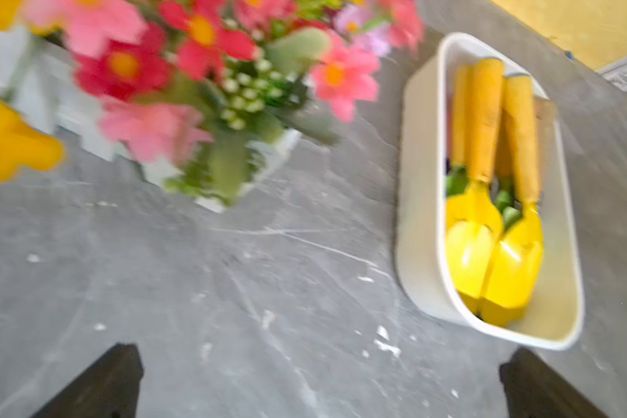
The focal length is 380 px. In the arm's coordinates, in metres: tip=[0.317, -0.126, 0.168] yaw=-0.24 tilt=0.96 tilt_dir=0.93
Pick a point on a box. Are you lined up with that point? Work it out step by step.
Box: at (413, 201)
Going straight down, the gripper lands at: (181, 339)
Gap right in the image ≈ 0.164 m
Gap up in the image ≈ 0.093 m
Image right, in the arm's axes = (cos(yaw), sin(yaw)) = (cos(-0.24), sin(-0.24)) = (0.971, -0.238)
Image up, in the arm's axes = (-sin(yaw), cos(yaw)) = (0.238, 0.971)
Move = gap right × image right + gap up × image up = 0.164 × (0.971, -0.238) + 0.093 × (0.238, 0.971) = (0.181, 0.051) m
New position = tip + move = (0.317, -0.126) + (0.181, 0.051) = (0.498, -0.075) m
Distance to move = √(0.181² + 0.051²) = 0.188 m
Lined up (within 0.02 m)? 0.188 ≥ 0.02, so no
